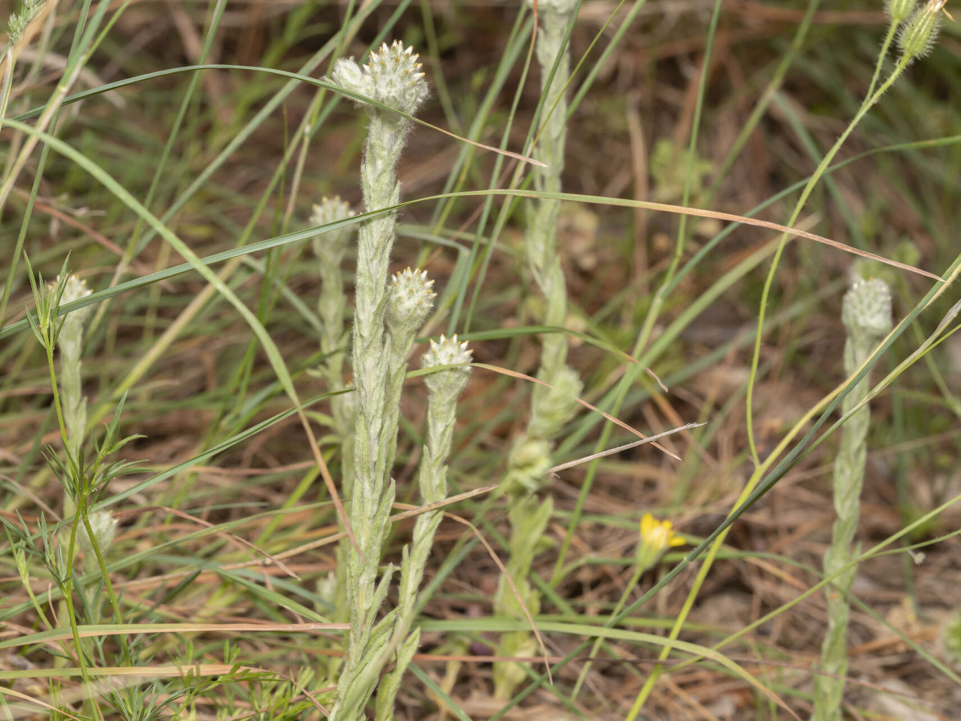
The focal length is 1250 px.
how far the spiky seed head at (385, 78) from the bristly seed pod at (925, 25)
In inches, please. 3.3 in
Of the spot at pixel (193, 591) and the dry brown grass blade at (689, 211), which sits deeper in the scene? the spot at pixel (193, 591)
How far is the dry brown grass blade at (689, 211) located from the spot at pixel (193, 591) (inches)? 4.4 in
